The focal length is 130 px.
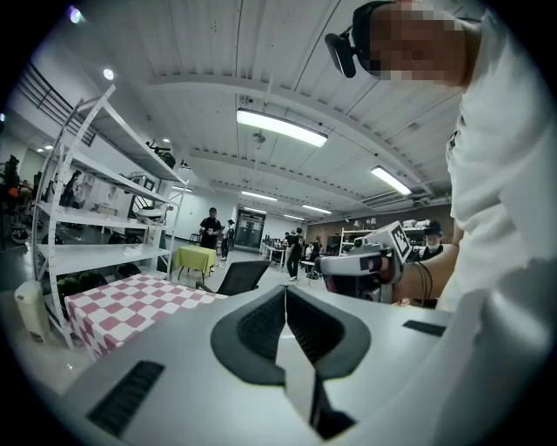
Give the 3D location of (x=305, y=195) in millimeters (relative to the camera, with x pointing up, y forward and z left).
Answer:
(953, 4640, -919)

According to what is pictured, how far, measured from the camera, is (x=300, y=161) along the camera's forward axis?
274.1 cm

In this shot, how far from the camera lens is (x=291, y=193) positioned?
4.71 m

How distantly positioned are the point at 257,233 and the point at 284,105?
13.057 ft

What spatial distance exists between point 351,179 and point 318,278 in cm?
339.0

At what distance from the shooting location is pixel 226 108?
154.7 cm

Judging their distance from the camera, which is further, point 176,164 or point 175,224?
point 176,164

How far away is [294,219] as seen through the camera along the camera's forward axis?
5.07m

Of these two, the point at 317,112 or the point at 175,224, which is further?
the point at 175,224

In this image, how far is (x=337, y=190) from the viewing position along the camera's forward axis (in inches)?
139.63

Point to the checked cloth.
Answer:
(130,300)

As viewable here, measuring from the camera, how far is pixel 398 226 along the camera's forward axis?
202 millimetres

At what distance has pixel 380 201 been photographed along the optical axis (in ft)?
10.79

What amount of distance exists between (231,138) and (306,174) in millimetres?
1976

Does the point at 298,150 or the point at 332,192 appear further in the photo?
the point at 332,192

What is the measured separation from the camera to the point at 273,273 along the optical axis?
4241mm

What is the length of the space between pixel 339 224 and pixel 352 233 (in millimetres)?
725

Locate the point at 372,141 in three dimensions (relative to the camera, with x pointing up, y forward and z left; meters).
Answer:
(1.136, 1.462, -1.305)
